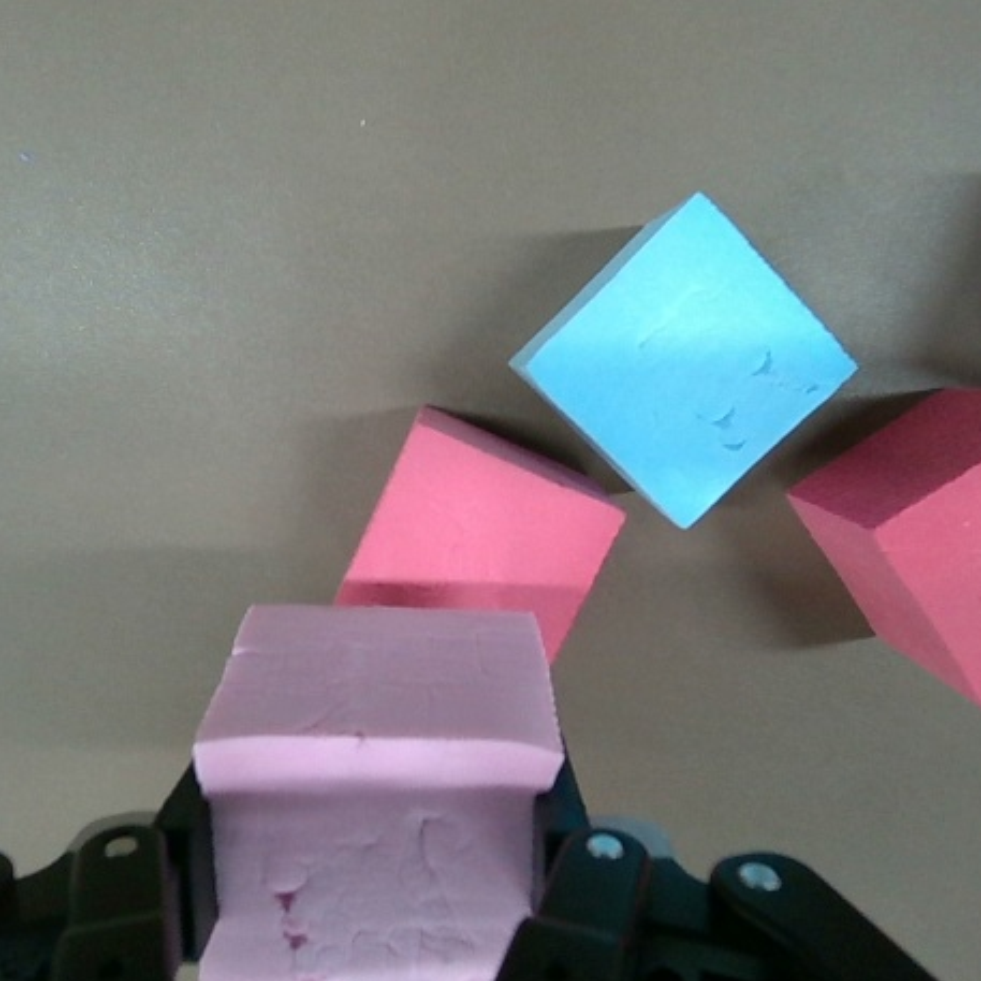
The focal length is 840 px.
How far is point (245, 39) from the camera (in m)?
0.252
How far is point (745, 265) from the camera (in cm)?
20.4
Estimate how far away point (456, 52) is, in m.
0.252
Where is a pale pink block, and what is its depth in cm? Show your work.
Pixel: (378, 745)
Opposite edges: (211, 799), (533, 799)
Apparent size = 533 − 211 = 322 px
Physical size ≈ 5.2 cm
Distance from the camera = focal length × physical size ÷ apparent size = 840 × 5.2 ÷ 322 = 13.6 cm
